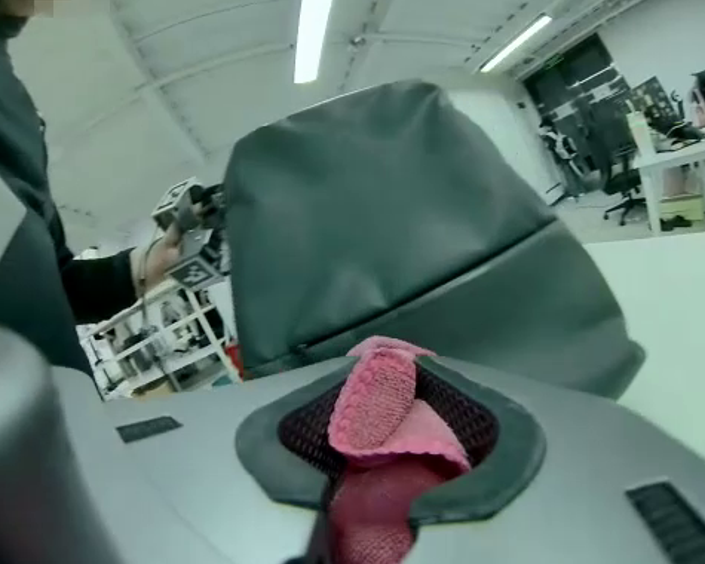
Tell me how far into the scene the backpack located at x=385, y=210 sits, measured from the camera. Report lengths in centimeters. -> About 18.1 centimetres.
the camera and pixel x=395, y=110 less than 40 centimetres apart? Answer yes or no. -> Yes.
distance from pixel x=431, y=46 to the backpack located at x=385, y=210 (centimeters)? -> About 348.5 centimetres.
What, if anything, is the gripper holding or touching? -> The gripper appears to be holding a piece of pink textured cloth.
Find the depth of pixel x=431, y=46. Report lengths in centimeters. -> About 181.8 centimetres.
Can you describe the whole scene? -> In the foreground, the gripper is at a bunched pink cloth, with a large dark green bag-like object standing just beyond it. On the left, a person in dark clothing holds a device with a black-and-white marker on it. The room behind has a white ceiling with long strip lights, a white desk and an office chair on the right, and white racks on the left.
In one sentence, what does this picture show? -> A wrist or gripper camera's close view of a dark green bag-like object on a pale surface, with pink cloth in the foreground and a workshop-like room behind.
